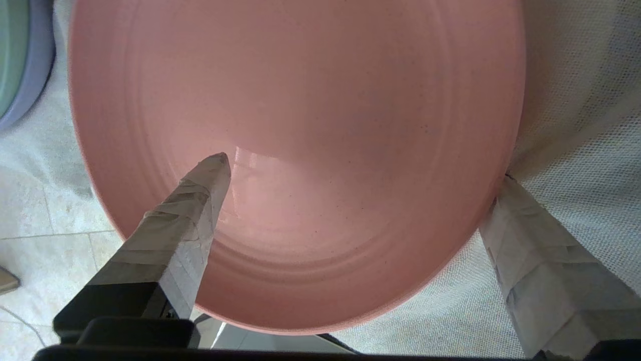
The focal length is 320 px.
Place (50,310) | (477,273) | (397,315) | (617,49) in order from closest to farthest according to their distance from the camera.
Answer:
(617,49), (477,273), (397,315), (50,310)

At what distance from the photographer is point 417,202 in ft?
0.391

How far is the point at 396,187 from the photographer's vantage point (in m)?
0.125

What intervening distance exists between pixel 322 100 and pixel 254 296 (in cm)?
8.6

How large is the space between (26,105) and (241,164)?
17.7cm

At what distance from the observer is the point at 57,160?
22.5 centimetres

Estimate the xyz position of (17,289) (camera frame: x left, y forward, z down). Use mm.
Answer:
(1153, 1226, 403)

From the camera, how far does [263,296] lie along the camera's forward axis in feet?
0.449

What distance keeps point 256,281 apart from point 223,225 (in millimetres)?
31

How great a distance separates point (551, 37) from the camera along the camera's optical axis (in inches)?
3.88

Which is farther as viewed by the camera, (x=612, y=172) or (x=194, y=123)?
(x=194, y=123)

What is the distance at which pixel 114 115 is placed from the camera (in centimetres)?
15.7

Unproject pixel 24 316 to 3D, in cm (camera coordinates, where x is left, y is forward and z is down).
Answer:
(113.4, 123.5, 50.9)

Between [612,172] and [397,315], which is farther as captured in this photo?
[397,315]

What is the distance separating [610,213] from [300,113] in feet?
0.364

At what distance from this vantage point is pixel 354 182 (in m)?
0.132

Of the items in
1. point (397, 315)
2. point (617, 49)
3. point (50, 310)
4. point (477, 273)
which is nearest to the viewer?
point (617, 49)

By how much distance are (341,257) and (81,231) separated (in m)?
1.181

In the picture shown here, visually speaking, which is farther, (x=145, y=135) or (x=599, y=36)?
(x=145, y=135)

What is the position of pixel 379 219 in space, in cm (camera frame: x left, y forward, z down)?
(-2.3, 12.9, 1.5)

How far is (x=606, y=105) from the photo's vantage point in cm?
9.3

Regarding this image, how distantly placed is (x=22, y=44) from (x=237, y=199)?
16.3 centimetres

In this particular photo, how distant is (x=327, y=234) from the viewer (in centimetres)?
13.9
